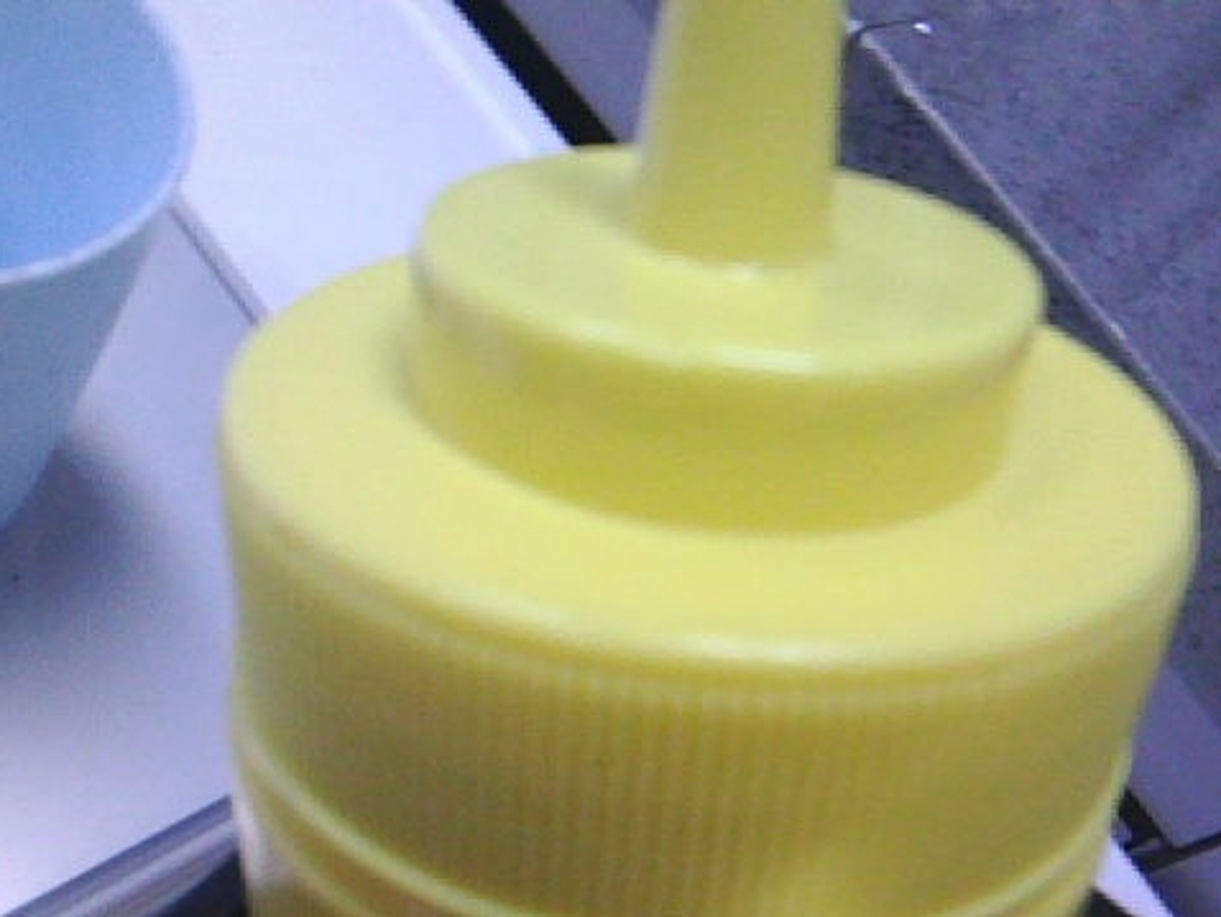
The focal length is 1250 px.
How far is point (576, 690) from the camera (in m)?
0.061
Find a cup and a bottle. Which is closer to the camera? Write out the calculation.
Cup: at (3, 134), depth ~ 18.4 cm
Bottle: at (711, 573), depth ~ 6.4 cm
Depths: 6.4 < 18.4
Closer to the camera: bottle
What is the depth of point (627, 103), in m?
0.378
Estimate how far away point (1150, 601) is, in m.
0.070
